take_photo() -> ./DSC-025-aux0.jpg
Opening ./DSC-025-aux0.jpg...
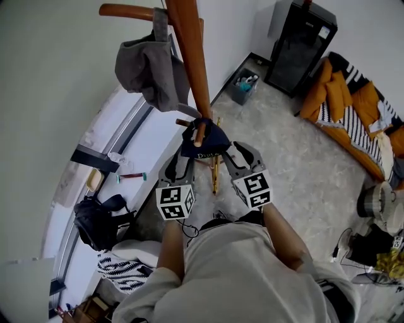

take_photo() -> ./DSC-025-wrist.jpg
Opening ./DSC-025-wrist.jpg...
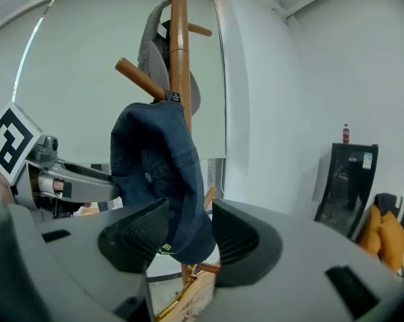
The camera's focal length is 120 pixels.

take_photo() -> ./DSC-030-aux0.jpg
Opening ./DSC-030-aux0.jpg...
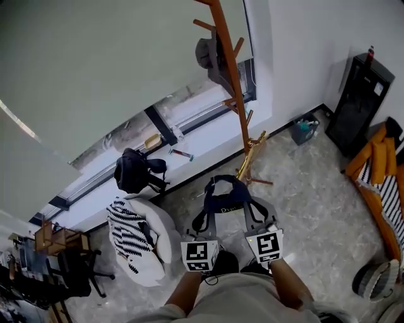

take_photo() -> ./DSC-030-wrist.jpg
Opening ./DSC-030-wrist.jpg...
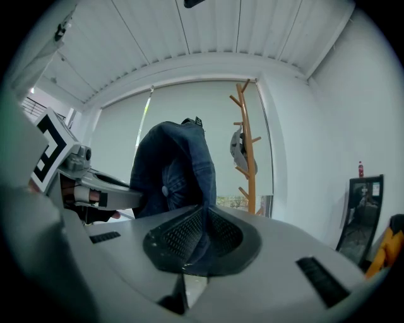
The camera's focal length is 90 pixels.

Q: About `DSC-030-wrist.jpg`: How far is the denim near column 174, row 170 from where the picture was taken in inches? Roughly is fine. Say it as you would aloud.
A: five inches
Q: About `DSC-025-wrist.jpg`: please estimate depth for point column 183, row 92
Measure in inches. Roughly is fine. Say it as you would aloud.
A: six inches
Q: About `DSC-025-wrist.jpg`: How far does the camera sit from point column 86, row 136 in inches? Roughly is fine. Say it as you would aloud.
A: twenty inches
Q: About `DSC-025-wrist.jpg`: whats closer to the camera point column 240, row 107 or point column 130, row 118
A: point column 130, row 118
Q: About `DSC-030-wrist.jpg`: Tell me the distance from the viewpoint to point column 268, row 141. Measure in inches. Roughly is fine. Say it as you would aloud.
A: forty inches
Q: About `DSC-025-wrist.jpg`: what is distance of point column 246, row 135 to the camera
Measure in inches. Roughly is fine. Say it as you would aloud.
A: twenty-nine inches
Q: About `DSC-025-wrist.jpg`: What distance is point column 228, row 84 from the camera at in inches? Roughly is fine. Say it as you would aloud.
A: thirty-one inches
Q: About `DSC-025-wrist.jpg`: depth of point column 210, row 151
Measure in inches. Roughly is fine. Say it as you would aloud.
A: thirty-three inches
